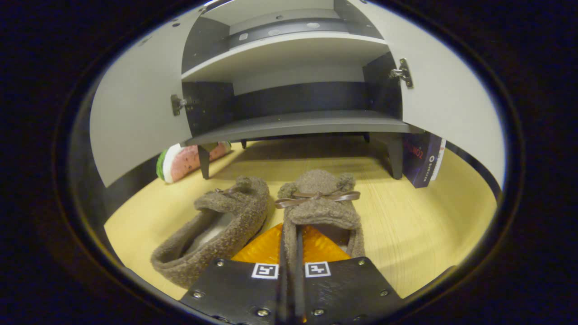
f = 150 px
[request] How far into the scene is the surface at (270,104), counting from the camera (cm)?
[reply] 48.6 cm.
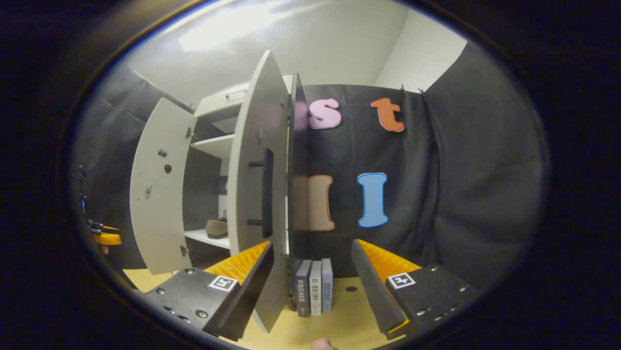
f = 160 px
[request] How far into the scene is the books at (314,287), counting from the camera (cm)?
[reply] 38.1 cm.
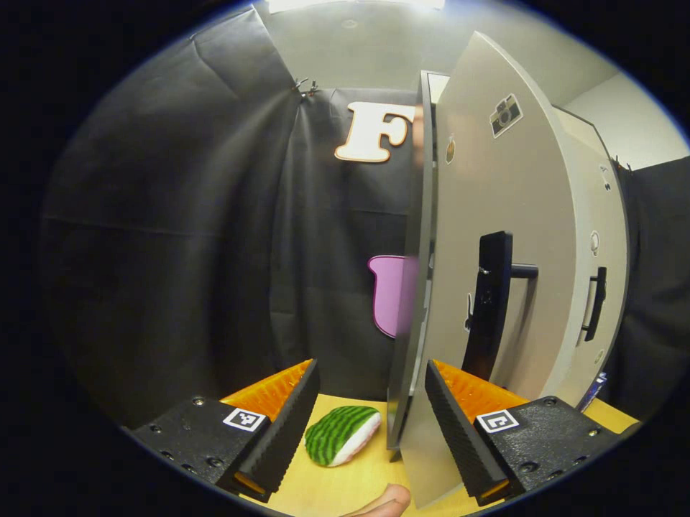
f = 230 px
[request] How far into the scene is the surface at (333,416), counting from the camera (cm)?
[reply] 45.4 cm.
